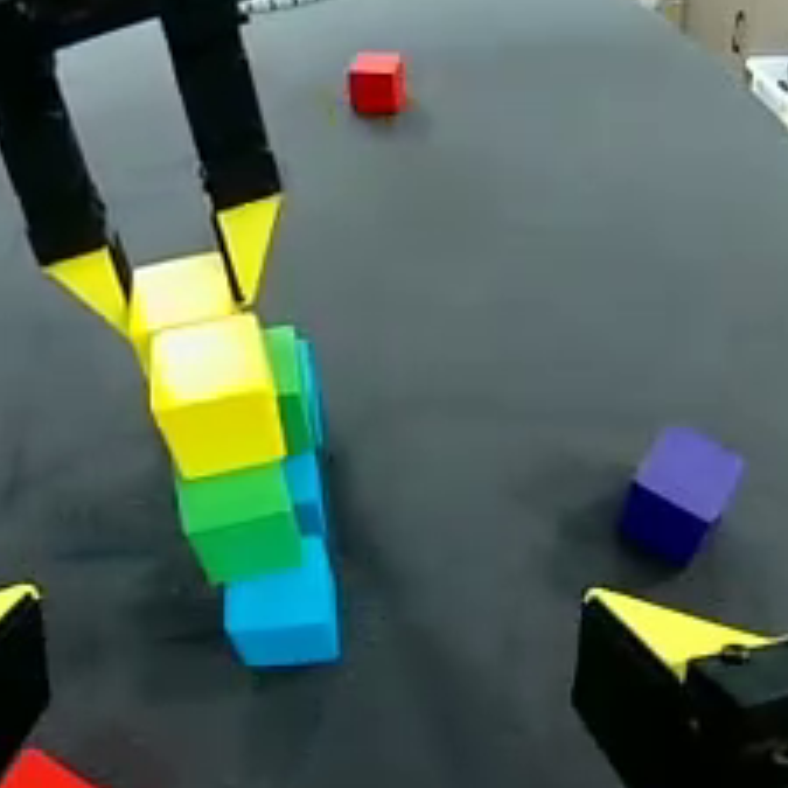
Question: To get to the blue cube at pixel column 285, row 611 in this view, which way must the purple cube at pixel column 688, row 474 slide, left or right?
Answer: left

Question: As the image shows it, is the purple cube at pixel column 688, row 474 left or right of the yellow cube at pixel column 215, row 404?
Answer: right

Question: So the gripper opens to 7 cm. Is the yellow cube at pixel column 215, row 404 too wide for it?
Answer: no

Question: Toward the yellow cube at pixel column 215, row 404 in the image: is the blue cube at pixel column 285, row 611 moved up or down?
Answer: up

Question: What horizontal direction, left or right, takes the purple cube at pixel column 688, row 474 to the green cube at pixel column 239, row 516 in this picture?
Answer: left

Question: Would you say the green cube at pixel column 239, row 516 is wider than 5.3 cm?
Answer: no

